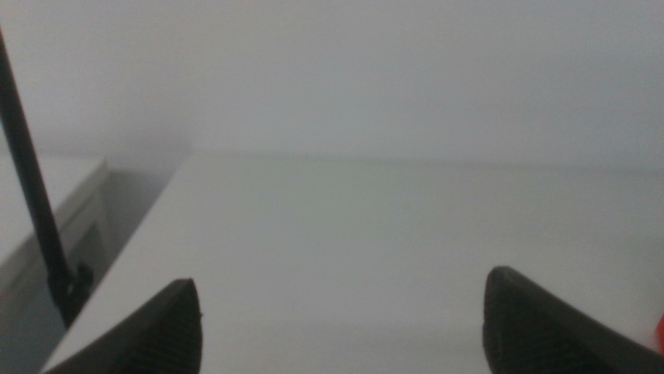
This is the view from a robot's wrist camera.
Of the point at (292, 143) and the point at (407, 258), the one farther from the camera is the point at (292, 143).
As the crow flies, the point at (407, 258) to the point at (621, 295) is 20.1 centimetres.
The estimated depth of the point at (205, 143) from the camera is 65.5 centimetres.
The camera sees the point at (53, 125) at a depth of 64.7 centimetres.
